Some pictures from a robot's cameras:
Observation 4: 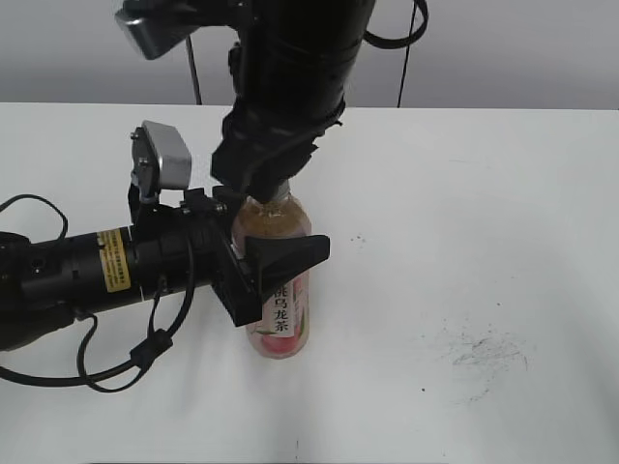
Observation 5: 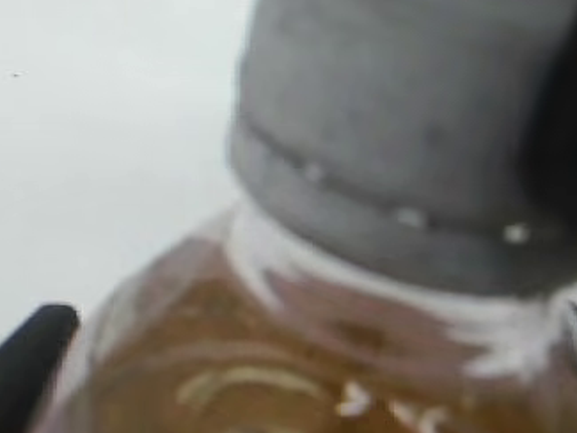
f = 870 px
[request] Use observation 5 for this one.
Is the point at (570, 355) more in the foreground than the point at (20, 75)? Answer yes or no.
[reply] yes
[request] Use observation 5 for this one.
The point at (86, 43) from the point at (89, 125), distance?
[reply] 10.1 cm
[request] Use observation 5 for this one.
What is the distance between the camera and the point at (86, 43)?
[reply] 53.5 cm
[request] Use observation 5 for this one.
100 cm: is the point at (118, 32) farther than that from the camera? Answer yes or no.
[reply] no
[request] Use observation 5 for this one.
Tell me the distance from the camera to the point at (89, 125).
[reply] 45.7 cm
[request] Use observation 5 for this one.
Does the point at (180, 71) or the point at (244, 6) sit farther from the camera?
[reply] the point at (244, 6)
